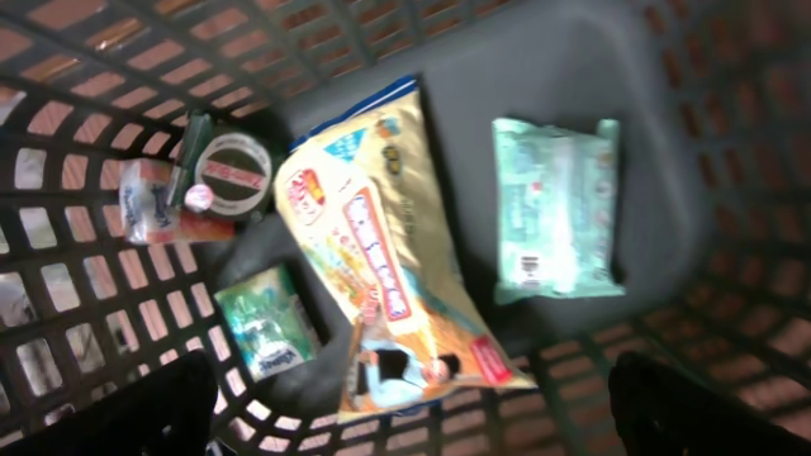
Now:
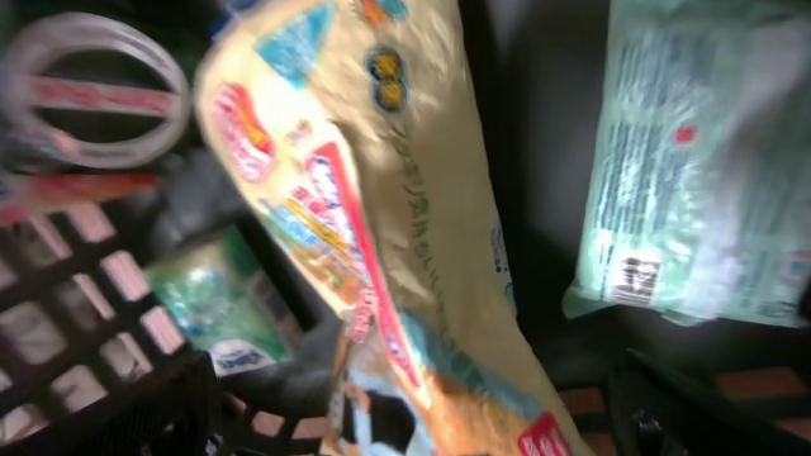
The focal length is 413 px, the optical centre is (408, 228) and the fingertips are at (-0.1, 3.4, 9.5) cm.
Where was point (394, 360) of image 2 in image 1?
[393, 323]
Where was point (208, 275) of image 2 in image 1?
[266, 289]
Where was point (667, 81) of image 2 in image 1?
[522, 162]
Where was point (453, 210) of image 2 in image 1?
[426, 226]
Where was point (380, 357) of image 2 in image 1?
[384, 330]
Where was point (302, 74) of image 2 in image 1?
[350, 157]
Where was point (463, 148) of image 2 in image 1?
[429, 197]
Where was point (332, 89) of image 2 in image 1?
[366, 163]
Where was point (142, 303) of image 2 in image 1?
[210, 318]
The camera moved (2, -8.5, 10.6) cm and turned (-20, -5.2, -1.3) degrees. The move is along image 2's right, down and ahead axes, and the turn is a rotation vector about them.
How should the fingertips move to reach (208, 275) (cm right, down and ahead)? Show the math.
Match in image 1: (266, 289)
Lens distortion: small
Corrected for the turn = (266, 289) rotated by (20, 5.2, 1.3) degrees = (306, 141)
Shift in y = 141 - 275 = -134 px
Pixels from centre = 141 - 228 = -87 px
Depth = (focal length · move down - pixels from centre · move ahead) / shift = (413 · (-8.5) - (-87) · 10.6) / (-134) = (-3510.5 - (-922.2)) / (-134) = -2588.3 / (-134) = 19.3 cm
Right of the camera = (x - centre x) · depth / focal length = (208 - 408) · 19.3 / 413 = -9.3 cm
Down from the camera = (y - centre y) · depth / focal length = (275 - 228) · 19.3 / 413 = 2.2 cm
From the fingertips = (right, down, depth) - fingertips = (-9.3, 2.2, 19.3) - (-0.1, 3.4, 9.5) = (-9.2, -1.2, 9.8) cm
Would closing now pinch that exact spot? no
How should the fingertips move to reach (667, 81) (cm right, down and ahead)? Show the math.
Match in image 1: (522, 162)
Lens distortion: small
Corrected for the turn = (522, 162) rotated by (20, 5.2, 1.3) degrees = (586, -3)
Shift in y = -3 - 81 = -84 px
Pixels from centre = -3 - 228 = -231 px
Depth = (focal length · move down - pixels from centre · move ahead) / shift = (413 · (-8.5) - (-231) · 10.6) / (-84) = (-3510.5 - (-2448.6)) / (-84) = -1061.9 / (-84) = 12.6 cm
Right of the camera = (x - centre x) · depth / focal length = (667 - 408) · 12.6 / 413 = 7.9 cm
Down from the camera = (y - centre y) · depth / focal length = (81 - 228) · 12.6 / 413 = -4.5 cm
From the fingertips = (right, down, depth) - fingertips = (7.9, -4.5, 12.6) - (-0.1, 3.4, 9.5) = (8.0, -7.9, 3.1) cm
Would closing now pinch that exact spot? no
